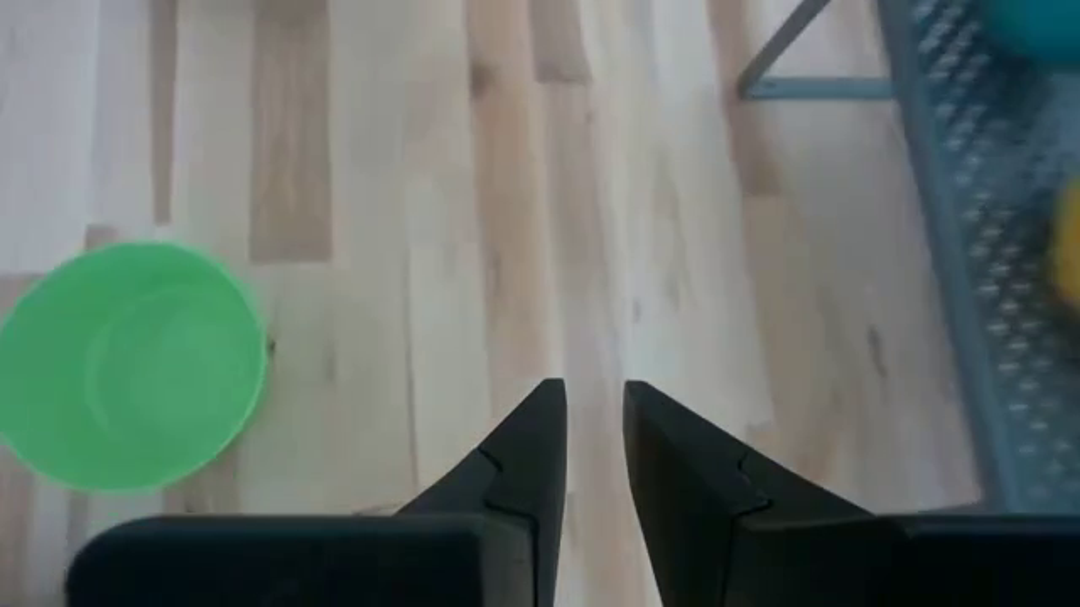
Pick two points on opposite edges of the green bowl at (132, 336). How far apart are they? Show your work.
True span ~ 11.7 cm
Opposite edges: (133, 243), (133, 489)
Span in the image = 489 - 243 = 246 px
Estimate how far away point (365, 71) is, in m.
0.346
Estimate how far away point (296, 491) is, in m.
0.293
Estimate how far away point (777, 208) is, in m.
0.369
